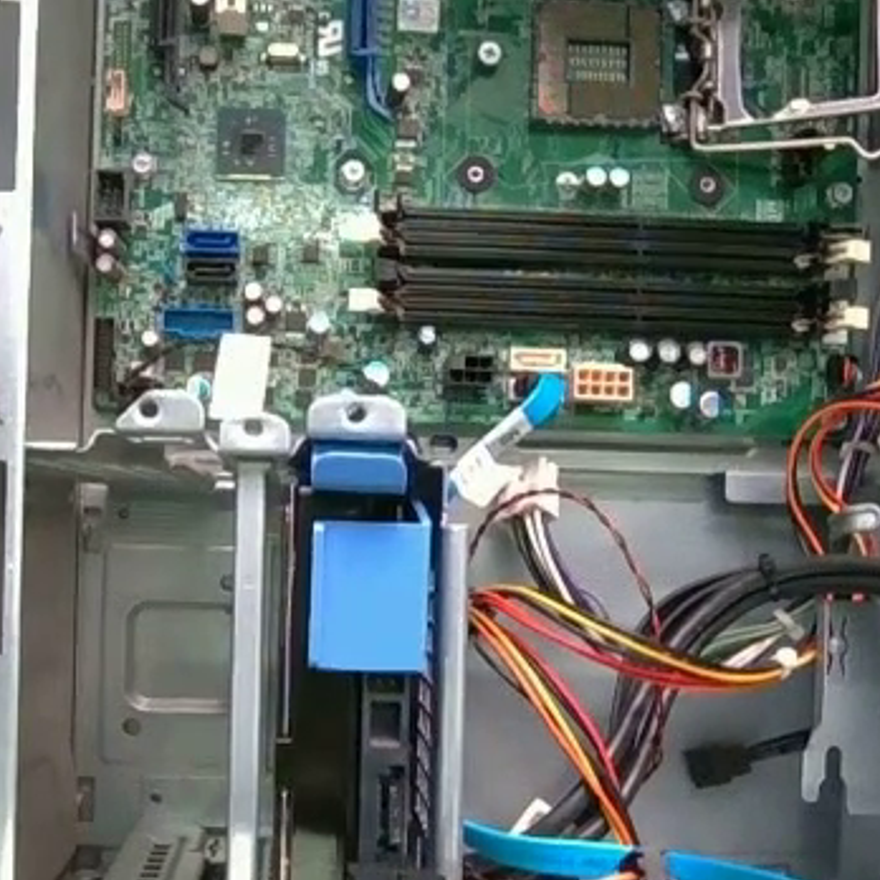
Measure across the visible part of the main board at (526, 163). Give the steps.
Actual span: about 24.6 cm
Opposite edges: (98, 150), (856, 174)
Span in pixels = sqrt((856 - 98)^2 + (174 - 150)^2) = 758 px
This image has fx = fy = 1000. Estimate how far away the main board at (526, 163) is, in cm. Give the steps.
Distance from the camera = focal length * actual span / span in pixels = 1000 * 24.6 / 758 = 32.5 cm
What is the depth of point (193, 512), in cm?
33.0
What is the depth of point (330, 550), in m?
0.177
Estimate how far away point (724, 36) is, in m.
0.317
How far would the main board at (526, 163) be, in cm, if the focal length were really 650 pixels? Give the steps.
Distance from the camera = focal length * actual span / span in pixels = 650 * 24.6 / 758 = 21.1 cm
